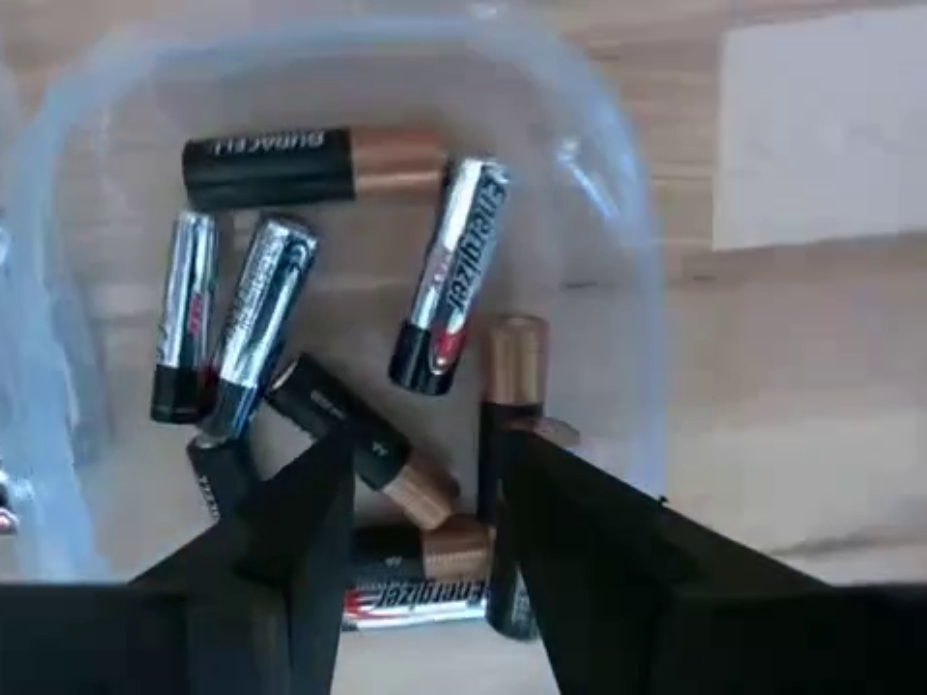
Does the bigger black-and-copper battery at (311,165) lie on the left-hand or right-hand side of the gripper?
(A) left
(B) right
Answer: (A) left
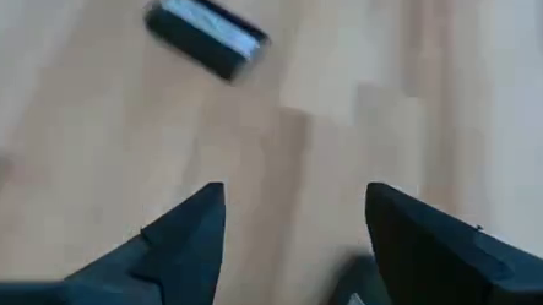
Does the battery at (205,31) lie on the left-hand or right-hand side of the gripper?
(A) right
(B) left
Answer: (B) left
